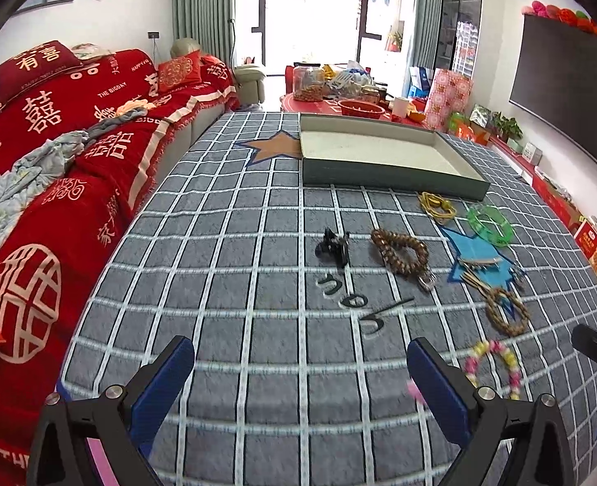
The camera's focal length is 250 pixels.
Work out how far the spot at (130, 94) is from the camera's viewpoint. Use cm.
130.6 centimeters
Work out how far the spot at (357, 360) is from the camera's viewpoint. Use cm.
15.7 centimeters
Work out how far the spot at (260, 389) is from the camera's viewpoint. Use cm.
14.1 centimeters
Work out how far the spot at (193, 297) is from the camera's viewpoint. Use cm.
19.1 centimeters
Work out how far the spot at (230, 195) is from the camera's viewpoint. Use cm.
29.5 centimeters
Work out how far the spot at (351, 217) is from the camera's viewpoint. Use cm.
26.7 centimeters
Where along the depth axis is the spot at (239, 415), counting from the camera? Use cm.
12.8 centimeters
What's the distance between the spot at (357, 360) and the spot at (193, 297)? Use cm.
13.6 centimeters
